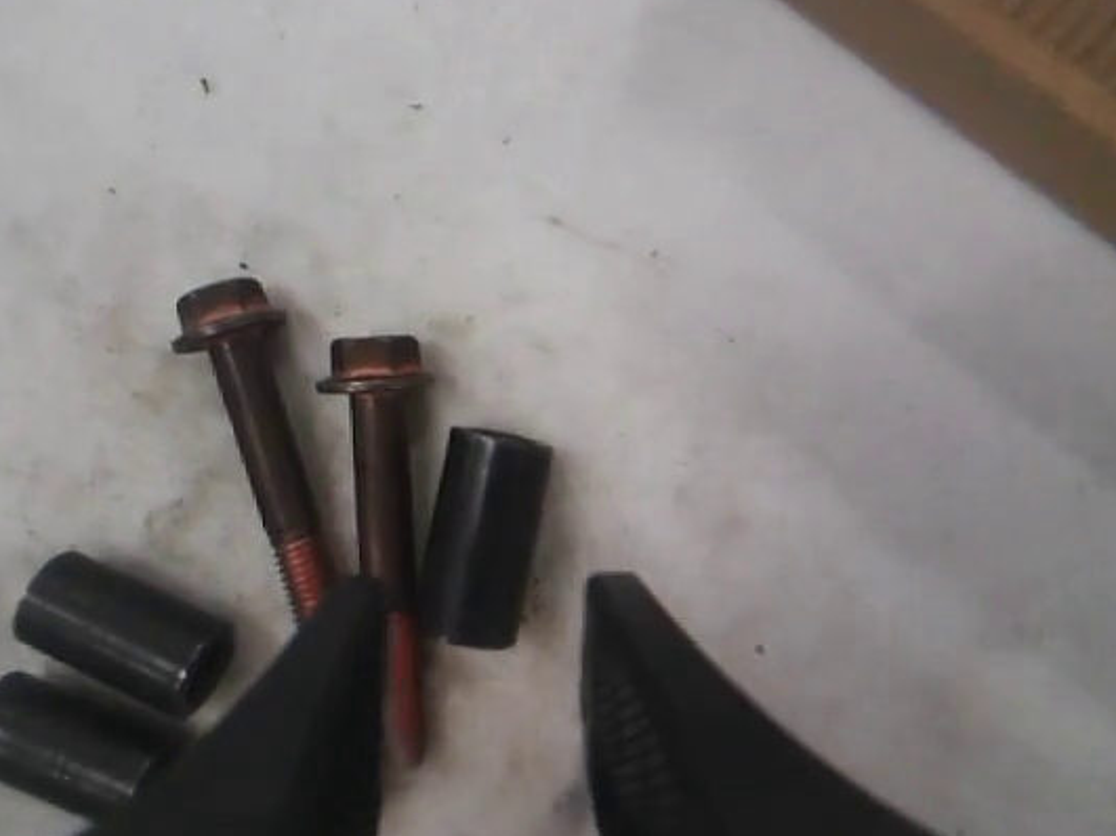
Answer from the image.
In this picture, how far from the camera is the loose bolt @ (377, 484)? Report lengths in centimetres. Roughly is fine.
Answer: Approximately 18 cm.
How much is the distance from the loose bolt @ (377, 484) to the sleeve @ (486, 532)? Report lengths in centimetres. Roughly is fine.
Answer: Approximately 2 cm.
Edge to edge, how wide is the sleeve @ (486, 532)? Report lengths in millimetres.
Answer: Approximately 17 mm.
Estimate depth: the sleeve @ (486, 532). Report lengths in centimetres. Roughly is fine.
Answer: Approximately 17 cm.
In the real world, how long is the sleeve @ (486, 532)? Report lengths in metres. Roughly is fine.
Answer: Approximately 0.03 m.
